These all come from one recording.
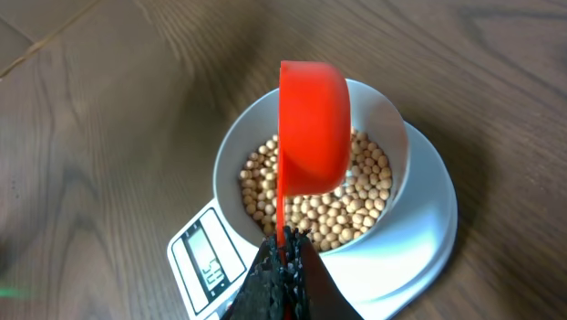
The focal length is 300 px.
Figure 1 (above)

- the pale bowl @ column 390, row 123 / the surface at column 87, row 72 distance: 577 millimetres.
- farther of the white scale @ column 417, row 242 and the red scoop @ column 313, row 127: The white scale.
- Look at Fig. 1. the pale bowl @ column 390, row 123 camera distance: 174 millimetres.
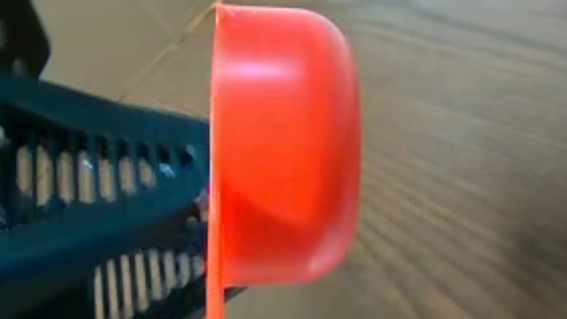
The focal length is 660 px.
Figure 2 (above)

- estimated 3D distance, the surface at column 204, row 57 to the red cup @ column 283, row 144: 729 millimetres.
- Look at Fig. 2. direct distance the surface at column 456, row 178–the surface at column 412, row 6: 239 millimetres.
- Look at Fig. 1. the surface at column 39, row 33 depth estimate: 687 millimetres.
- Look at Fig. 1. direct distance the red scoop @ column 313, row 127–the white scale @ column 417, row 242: 109 millimetres.
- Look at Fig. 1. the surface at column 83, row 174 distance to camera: 391 millimetres.
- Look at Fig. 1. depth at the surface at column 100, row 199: 355 millimetres.
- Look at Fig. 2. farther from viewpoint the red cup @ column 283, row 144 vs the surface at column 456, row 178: The surface at column 456, row 178.
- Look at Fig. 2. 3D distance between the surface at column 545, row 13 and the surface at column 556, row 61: 59 millimetres.
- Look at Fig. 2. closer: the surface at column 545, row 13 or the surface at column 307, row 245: The surface at column 307, row 245.
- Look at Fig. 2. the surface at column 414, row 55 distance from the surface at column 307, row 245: 484 millimetres.
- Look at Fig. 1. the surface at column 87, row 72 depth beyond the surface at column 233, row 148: 332 millimetres.
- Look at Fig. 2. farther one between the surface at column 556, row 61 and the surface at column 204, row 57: The surface at column 204, row 57.
